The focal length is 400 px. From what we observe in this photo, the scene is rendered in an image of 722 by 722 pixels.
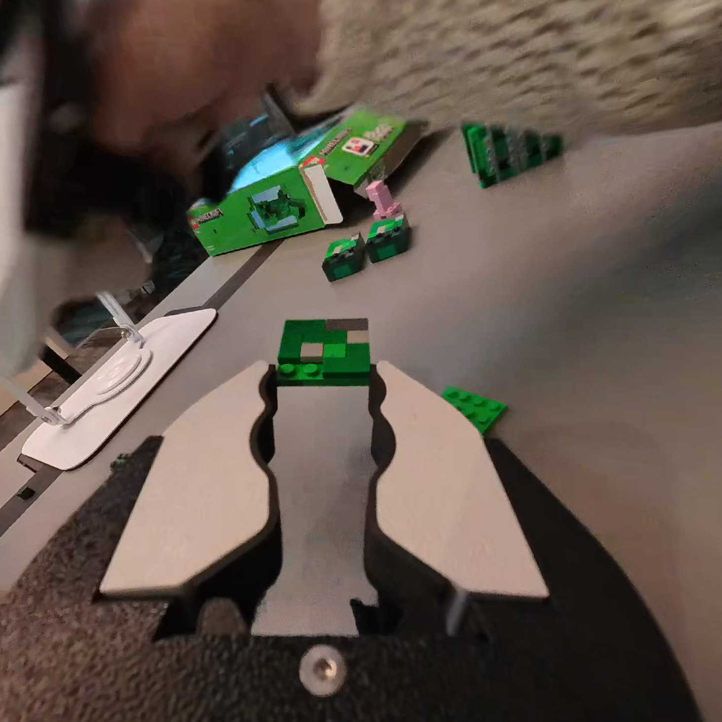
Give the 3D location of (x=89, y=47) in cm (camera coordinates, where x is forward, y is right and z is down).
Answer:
(11.9, -8.1, -9.3)

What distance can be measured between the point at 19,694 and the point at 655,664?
84mm

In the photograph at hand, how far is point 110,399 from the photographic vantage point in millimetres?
385

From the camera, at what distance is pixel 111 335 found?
3.115 metres

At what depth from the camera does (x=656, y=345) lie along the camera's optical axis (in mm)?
187

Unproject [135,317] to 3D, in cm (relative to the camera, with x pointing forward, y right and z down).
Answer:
(317.5, -189.7, -35.1)

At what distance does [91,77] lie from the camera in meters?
0.120

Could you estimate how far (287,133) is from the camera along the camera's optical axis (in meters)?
1.452

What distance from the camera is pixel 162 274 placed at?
2.998 meters

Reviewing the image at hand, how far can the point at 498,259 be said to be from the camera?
0.290 meters

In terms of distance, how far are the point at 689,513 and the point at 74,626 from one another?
167 millimetres

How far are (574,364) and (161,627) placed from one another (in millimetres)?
196

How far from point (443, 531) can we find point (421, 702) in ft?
0.096

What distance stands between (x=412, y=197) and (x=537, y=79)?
0.283 meters

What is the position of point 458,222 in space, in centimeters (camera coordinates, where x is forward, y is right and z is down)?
(35.9, 8.0, -11.5)

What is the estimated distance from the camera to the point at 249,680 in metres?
0.044

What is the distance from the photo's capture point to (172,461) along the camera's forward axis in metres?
0.080

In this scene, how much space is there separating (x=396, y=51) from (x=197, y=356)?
300 millimetres
